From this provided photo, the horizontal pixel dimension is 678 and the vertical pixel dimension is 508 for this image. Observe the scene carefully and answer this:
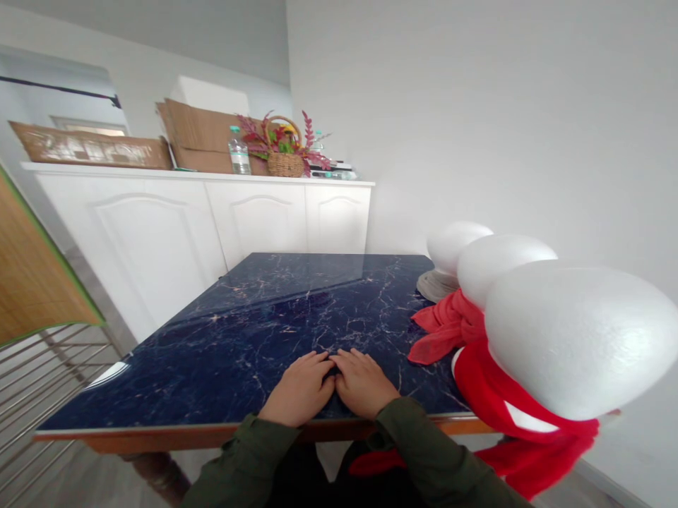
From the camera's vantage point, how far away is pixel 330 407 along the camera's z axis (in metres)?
0.313

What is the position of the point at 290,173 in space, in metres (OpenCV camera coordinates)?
(-0.198, -0.442, 0.958)

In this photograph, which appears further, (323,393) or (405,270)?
(405,270)

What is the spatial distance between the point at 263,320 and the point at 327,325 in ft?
0.502

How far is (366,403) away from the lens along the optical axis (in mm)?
284

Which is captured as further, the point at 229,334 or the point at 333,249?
the point at 333,249

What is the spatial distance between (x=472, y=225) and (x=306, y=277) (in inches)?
21.52

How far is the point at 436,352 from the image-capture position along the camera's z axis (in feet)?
1.341

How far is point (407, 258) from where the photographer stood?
101.0cm

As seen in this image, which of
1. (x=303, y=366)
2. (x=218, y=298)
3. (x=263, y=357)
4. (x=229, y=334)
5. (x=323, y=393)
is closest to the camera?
(x=323, y=393)

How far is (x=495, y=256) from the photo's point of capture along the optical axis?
1.304ft

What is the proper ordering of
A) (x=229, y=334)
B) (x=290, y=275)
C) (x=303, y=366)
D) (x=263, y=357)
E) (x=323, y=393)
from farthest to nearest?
(x=290, y=275), (x=229, y=334), (x=263, y=357), (x=303, y=366), (x=323, y=393)

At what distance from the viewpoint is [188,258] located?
947mm

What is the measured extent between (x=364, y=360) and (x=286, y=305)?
0.290 m

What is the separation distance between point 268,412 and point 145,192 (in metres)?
0.927

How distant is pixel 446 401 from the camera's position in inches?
12.55

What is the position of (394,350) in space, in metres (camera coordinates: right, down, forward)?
(0.110, 0.254, 0.423)

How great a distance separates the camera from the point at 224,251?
99.7 centimetres

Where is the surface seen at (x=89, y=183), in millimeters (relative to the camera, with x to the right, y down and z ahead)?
(-754, -282, 726)

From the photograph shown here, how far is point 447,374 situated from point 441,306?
7.97 inches

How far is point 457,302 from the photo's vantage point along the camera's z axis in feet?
1.545

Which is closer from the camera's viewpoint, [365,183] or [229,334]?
[229,334]

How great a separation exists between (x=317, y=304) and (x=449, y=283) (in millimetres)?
370
